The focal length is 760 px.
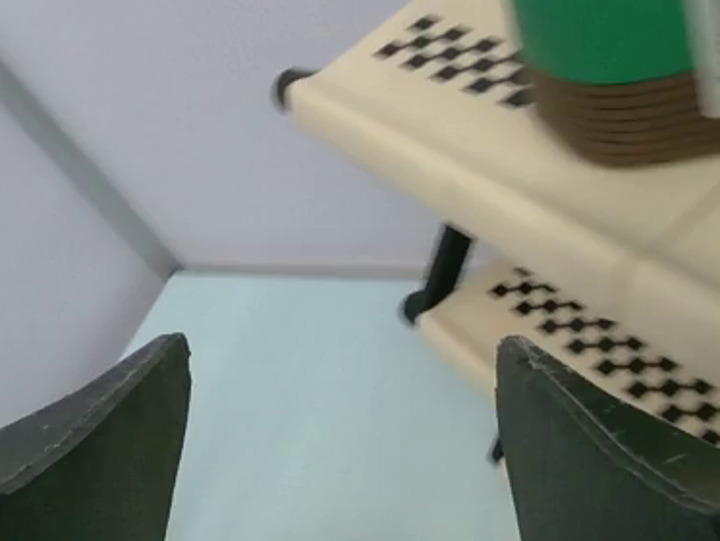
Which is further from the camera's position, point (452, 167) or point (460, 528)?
point (460, 528)

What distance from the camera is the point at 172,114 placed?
0.885m

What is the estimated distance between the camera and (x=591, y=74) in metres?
0.241

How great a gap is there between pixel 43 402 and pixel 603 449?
102.8cm

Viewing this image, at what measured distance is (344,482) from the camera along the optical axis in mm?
766

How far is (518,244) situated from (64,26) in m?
0.728

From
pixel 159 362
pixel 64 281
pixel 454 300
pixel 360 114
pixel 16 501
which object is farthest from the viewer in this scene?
pixel 64 281

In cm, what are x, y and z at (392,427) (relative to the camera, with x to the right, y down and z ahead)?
(3.4, 16.3, 78.5)

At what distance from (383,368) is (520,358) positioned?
2.358ft

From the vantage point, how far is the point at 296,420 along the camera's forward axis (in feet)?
2.783

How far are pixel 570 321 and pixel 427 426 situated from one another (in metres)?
0.306

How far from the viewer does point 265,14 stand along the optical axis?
0.707 meters

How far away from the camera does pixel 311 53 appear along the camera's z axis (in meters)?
0.722

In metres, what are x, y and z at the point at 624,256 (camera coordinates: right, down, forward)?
(0.086, -0.005, 0.246)

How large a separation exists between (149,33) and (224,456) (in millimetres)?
472

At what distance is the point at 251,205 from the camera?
0.968 m

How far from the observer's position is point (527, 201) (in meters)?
0.279

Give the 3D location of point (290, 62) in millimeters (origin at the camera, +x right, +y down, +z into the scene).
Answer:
(-69, -205, 742)

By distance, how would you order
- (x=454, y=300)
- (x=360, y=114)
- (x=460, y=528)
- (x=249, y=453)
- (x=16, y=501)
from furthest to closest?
1. (x=249, y=453)
2. (x=460, y=528)
3. (x=454, y=300)
4. (x=360, y=114)
5. (x=16, y=501)

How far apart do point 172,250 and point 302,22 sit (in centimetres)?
55.1

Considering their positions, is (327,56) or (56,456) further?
(327,56)

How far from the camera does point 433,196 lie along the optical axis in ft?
1.049

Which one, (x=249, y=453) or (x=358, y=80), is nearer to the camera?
(x=358, y=80)
